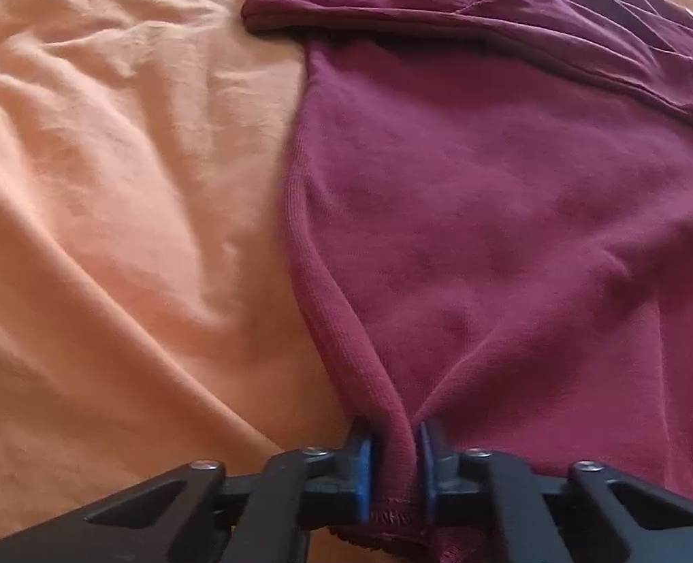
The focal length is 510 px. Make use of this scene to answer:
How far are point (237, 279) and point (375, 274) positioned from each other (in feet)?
0.185

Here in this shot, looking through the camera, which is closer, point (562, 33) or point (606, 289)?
point (606, 289)

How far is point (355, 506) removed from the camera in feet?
0.306

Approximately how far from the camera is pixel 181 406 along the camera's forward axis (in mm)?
165

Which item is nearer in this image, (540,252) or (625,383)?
(625,383)

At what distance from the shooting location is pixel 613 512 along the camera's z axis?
0.229 feet

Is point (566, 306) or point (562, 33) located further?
point (562, 33)

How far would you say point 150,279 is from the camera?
199mm

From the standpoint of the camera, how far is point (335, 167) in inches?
9.32

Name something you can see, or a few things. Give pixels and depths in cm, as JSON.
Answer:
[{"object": "rumpled orange bedspread", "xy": [71, 195], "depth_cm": 21.2}, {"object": "maroon shirt", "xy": [541, 222], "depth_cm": 24.2}]

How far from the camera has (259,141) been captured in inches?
9.82

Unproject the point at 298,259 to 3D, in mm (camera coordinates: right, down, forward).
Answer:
(-18, -8, 196)

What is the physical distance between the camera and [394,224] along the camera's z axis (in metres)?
0.225

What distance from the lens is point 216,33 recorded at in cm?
30.2

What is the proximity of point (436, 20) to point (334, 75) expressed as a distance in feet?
0.293

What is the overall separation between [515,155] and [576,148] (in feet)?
0.150

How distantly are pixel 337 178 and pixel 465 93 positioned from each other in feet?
0.387

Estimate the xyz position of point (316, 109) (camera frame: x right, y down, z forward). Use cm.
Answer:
(-1.7, -9.0, 25.9)
